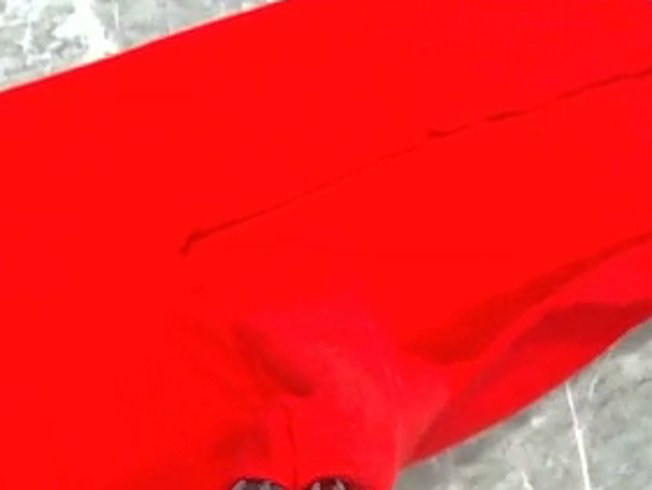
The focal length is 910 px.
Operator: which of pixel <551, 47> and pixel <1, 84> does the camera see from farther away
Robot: pixel <551, 47>
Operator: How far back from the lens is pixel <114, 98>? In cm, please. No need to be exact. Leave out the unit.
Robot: 46
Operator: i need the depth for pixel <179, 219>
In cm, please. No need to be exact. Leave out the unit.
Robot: 45
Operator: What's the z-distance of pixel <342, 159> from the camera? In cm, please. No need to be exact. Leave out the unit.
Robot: 50
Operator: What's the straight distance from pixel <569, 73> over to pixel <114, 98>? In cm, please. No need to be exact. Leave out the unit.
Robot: 29
